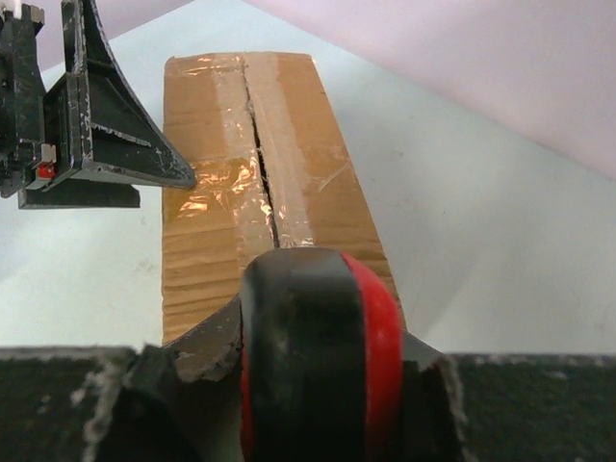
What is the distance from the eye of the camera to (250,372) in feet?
0.214

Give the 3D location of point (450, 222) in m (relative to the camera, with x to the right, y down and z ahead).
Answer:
(0.190, -0.011, 0.553)

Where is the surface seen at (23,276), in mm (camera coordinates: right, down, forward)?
(-312, 50, 445)

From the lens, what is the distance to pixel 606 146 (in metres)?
0.623

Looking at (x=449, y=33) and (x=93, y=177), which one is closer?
(x=93, y=177)

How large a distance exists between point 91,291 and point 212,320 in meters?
0.406

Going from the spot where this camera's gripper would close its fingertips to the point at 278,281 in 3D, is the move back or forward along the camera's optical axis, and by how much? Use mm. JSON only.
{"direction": "back", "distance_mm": 81}

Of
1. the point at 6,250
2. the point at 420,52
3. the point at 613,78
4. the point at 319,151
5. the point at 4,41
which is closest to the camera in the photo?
the point at 4,41

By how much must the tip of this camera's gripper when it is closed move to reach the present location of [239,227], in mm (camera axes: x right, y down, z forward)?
(-40, -20, 108)

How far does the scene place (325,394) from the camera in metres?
0.060

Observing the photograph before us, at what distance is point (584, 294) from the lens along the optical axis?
1.673ft

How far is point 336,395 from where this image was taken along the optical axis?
0.198 ft

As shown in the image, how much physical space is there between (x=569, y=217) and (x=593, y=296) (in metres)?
0.126

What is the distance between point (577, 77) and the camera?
1.930 ft

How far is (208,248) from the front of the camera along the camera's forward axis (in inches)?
9.79

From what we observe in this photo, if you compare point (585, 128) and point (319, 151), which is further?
point (585, 128)

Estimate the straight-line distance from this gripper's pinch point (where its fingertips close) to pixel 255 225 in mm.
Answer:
115

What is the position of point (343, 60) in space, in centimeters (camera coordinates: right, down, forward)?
(6.3, -31.0, 75.1)

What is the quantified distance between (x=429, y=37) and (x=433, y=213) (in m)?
0.314

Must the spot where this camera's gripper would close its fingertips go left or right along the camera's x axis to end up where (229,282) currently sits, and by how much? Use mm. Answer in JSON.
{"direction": "left", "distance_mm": 41}

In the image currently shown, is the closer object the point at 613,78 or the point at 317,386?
the point at 317,386

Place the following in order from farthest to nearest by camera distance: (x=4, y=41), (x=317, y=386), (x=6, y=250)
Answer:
(x=6, y=250), (x=4, y=41), (x=317, y=386)

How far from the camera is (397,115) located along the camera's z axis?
0.676 metres

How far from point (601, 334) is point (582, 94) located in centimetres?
34.2

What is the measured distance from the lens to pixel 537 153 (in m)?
0.660

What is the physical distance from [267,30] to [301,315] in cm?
82.7

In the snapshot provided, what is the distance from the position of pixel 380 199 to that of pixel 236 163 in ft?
1.024
